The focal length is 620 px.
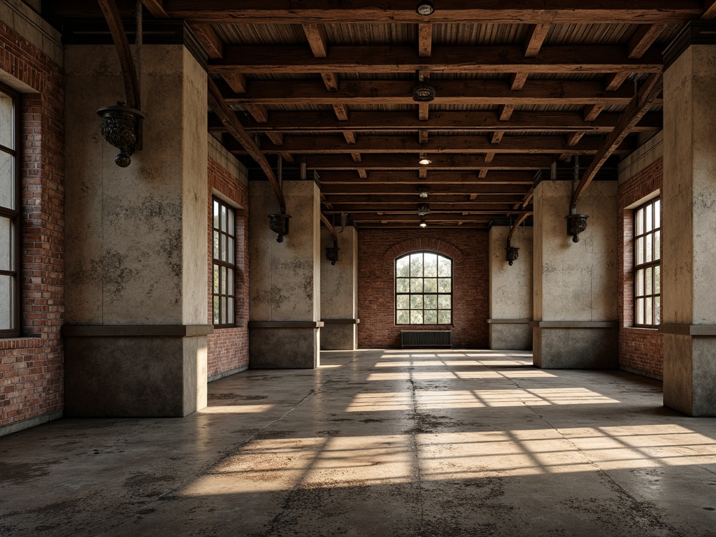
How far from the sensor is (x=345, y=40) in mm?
7538

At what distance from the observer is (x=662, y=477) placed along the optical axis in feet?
13.1

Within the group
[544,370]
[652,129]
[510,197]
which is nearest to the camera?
[652,129]

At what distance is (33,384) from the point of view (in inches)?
243

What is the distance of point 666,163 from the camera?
7.13 meters

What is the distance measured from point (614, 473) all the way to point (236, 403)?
4.81 metres

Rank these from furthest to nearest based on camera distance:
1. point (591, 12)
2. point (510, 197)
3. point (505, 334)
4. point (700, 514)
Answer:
1. point (505, 334)
2. point (510, 197)
3. point (591, 12)
4. point (700, 514)

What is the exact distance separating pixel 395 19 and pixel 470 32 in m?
1.32

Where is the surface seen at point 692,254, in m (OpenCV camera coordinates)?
(3.58, -0.15, 6.34)

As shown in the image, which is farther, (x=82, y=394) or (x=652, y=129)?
(x=652, y=129)

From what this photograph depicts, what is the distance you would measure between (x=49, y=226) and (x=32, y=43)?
1805mm

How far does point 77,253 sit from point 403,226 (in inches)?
590

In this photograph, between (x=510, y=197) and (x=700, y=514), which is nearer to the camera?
(x=700, y=514)

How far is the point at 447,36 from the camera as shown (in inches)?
290

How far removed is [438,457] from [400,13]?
4.37m

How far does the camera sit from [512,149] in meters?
11.1

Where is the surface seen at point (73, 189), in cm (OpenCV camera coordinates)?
(-302, -85, 679)

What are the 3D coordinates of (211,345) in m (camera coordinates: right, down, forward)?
(-2.41, 1.28, 10.40)

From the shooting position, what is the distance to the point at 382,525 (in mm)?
3179

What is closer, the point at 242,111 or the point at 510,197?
the point at 242,111

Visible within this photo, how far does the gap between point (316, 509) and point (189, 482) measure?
1051 millimetres

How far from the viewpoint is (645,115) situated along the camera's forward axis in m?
9.04

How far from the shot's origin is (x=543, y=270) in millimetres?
12351
